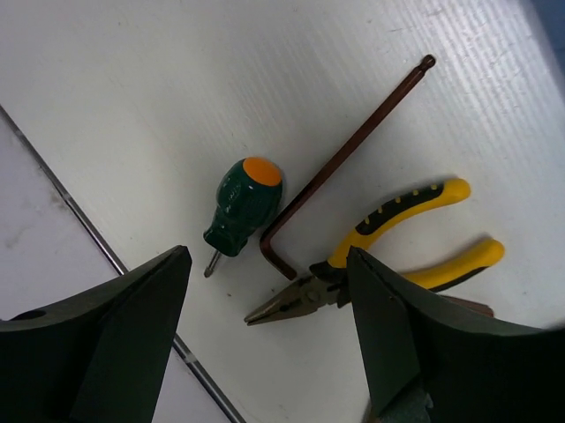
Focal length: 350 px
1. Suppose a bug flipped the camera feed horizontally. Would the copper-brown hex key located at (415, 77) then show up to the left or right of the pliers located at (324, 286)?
Left
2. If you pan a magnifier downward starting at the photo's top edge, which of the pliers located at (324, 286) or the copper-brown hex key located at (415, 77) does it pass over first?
The copper-brown hex key
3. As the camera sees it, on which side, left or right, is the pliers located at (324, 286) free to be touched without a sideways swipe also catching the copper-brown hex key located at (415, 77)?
Left
